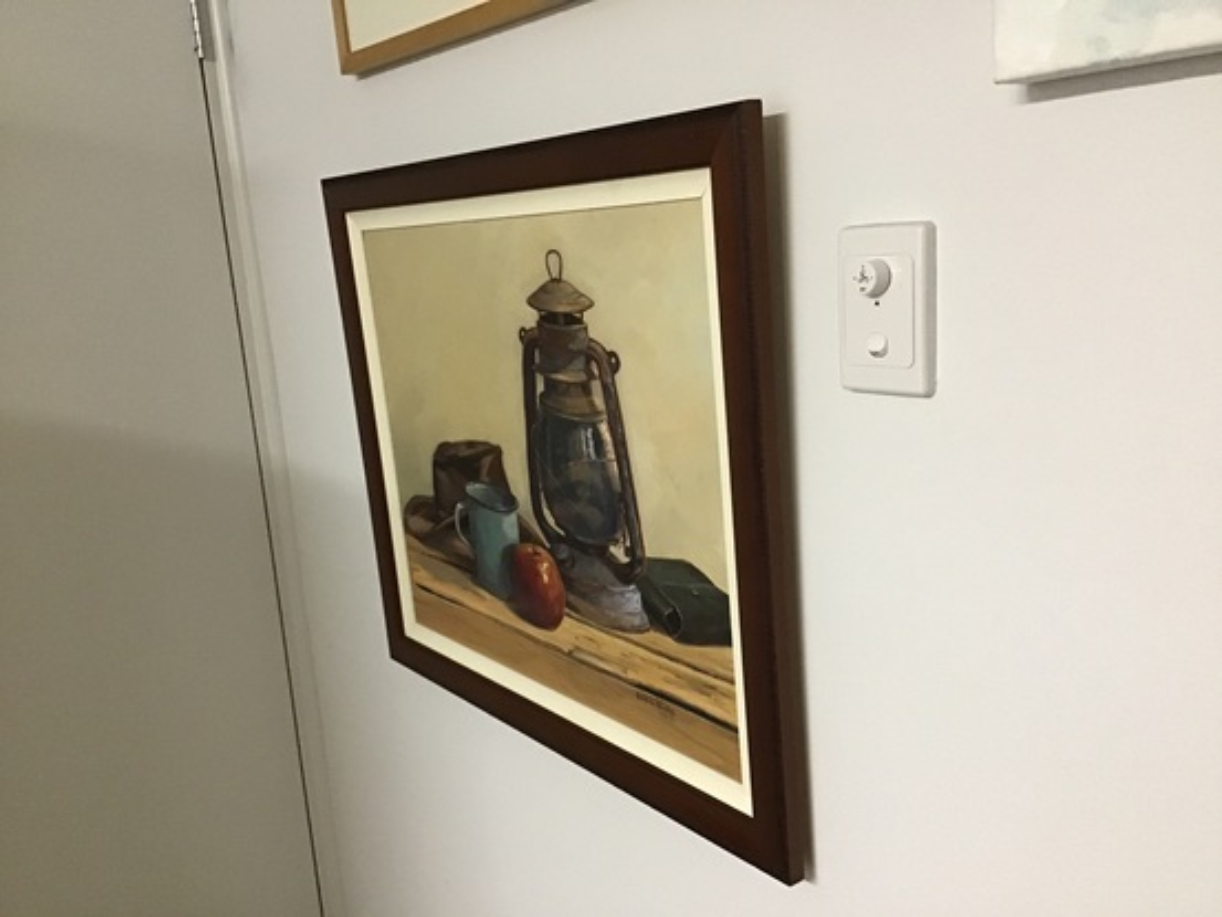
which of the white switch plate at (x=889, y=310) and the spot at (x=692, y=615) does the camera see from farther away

spot at (x=692, y=615)

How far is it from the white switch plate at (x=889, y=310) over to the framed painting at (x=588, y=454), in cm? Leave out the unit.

33.0

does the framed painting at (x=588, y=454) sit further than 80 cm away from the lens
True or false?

True.

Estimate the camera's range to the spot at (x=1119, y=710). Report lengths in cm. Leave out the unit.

110.6

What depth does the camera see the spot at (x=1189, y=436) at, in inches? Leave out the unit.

41.2

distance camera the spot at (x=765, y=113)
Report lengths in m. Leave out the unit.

1.227

